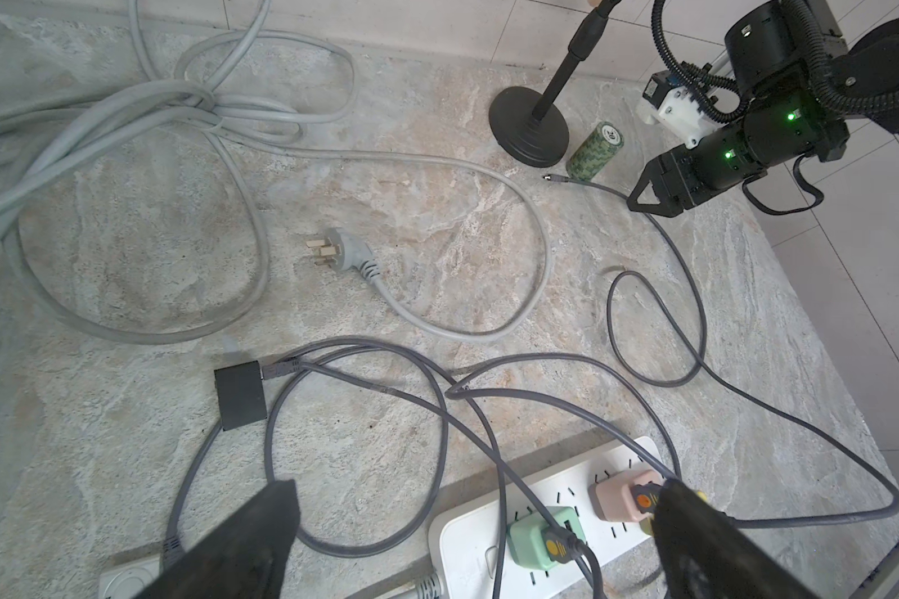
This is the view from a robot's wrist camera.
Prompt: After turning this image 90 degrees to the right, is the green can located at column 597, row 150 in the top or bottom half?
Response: bottom

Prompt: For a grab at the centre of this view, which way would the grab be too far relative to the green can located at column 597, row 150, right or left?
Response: left

